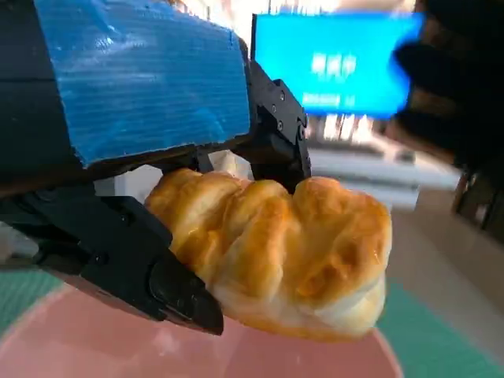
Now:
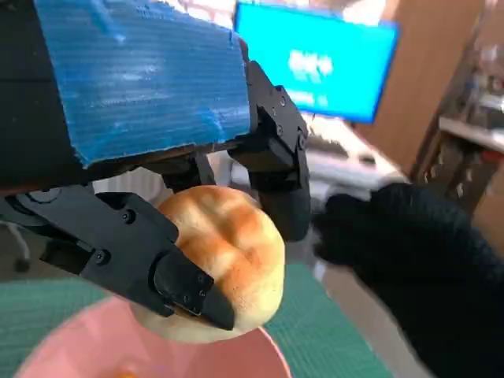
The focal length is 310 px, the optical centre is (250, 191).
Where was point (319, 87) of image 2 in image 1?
[343, 87]
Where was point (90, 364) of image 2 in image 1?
[108, 334]
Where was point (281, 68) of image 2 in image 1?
[303, 72]
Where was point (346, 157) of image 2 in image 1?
[380, 156]
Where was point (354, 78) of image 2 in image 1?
[381, 74]
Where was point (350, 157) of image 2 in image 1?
[386, 157]
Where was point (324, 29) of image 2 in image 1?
[343, 28]
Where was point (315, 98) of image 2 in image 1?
[342, 98]
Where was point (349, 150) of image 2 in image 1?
[383, 151]
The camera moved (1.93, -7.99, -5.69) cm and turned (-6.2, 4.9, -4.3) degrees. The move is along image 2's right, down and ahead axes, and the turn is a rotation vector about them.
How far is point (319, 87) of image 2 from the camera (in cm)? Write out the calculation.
Same point in image 1: (343, 87)
Lens distortion: small
With the camera's turn undone = (343, 87) rotated by (6.2, -4.9, 4.3) degrees = (327, 58)
Parallax in y = 58 - 87 = -29 px
Pixels from centre = 58 - 191 = -133 px
Depth = (focal length * move down - pixels from centre * move ahead) / parallax = (310 * (-7.99) - (-133) * (-5.69)) / (-29) = (-2476.9 - 756.77) / (-29) = -3233.67 / (-29) = 111.5 cm
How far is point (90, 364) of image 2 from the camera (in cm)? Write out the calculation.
Same point in image 1: (108, 334)
Lens distortion: small
With the camera's turn undone = (108, 334) rotated by (6.2, -4.9, 4.3) degrees = (72, 289)
Parallax in y = 289 - 364 = -75 px
Pixels from centre = 289 - 191 = 98 px
Depth = (focal length * move down - pixels from centre * move ahead) / parallax = (310 * (-7.99) - 98 * (-5.69)) / (-75) = (-2476.9 - (-557.62)) / (-75) = -1919.28 / (-75) = 25.6 cm
